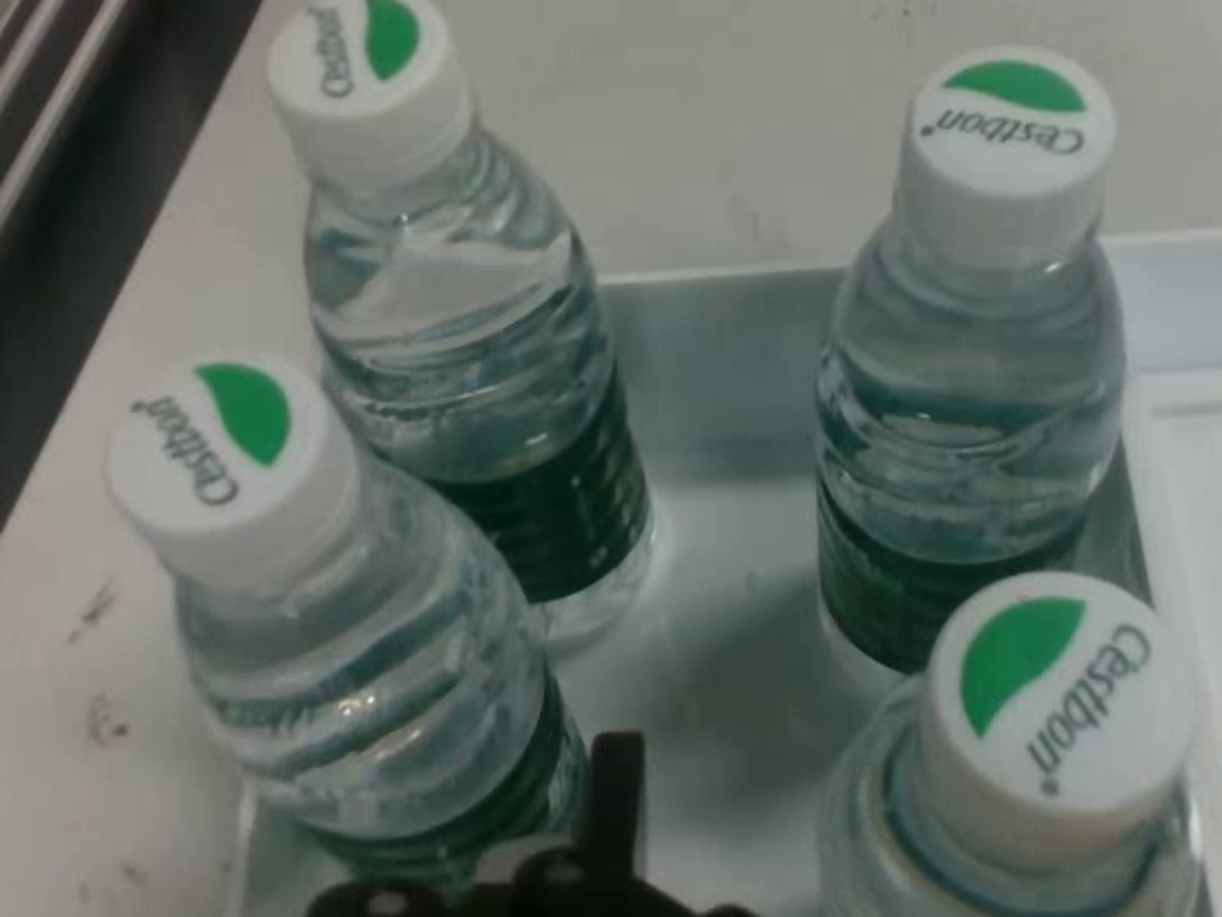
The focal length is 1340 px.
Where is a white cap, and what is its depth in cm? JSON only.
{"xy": [1009, 137], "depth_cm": 20.3}
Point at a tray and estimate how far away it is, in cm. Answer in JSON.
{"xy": [721, 668], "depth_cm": 36.5}
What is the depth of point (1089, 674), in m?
0.16
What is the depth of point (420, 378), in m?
0.26
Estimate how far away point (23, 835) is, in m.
0.36
